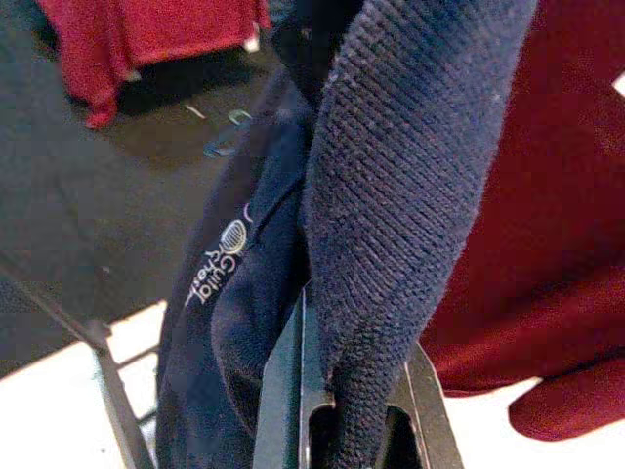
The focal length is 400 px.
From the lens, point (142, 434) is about 671mm away.
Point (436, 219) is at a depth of 55mm.
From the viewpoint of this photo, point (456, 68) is 51mm away.
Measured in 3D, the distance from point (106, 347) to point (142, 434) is 170mm.
